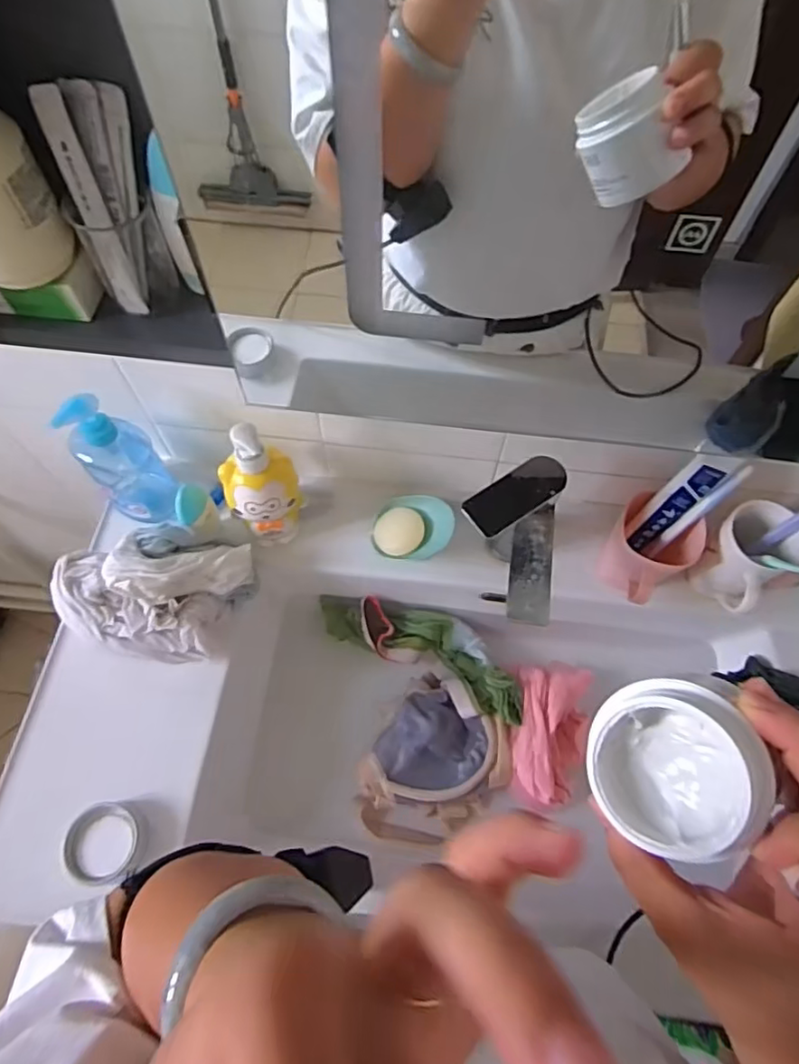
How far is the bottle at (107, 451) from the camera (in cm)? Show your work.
Opposite edges: (69, 397), (172, 520)
Actual size ≈ 17.2 cm
Size in pixels = √((172 − 69)² + (520 − 397)²) = 160 px
Focal length ≈ 600 px
Depth = focal length × actual size / size in pixels = 600 × 17.2 / 160 = 64.5 cm
